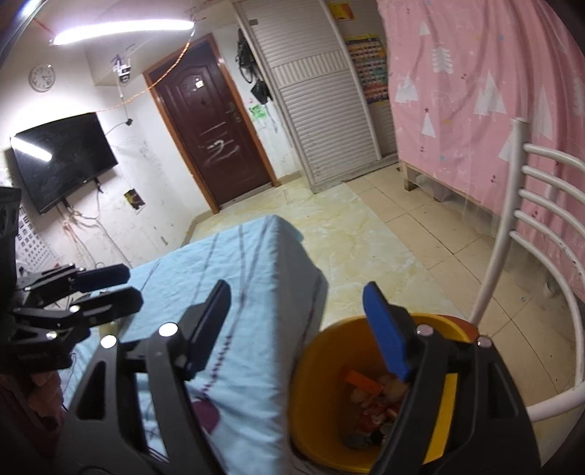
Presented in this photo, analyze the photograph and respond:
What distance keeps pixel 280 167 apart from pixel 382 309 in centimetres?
260.8

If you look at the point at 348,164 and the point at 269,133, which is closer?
the point at 348,164

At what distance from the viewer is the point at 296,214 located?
6.380 ft

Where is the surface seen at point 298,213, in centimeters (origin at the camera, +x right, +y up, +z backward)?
(2.1, 14.3, -192.7)

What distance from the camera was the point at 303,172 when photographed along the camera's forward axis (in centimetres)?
205.2

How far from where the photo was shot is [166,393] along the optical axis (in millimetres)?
44

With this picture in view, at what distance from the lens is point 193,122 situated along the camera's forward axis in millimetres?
2157

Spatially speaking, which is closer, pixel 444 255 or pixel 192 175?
pixel 444 255

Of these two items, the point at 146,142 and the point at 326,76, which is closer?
the point at 326,76

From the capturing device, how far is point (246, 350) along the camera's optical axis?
18.3 cm

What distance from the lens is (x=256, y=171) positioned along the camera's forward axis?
257.0cm

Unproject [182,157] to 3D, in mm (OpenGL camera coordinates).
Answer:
(-1304, 838, -2260)

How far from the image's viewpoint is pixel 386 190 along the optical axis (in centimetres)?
171.6

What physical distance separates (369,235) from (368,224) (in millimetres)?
122

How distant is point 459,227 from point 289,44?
1.86m

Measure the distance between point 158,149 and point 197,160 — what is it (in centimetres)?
52.3

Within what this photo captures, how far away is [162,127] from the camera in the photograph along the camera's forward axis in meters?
2.03

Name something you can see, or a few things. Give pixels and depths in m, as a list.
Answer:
- tiled floor (384,256): 1.195 m
- yellow bin (311,395): 0.242 m
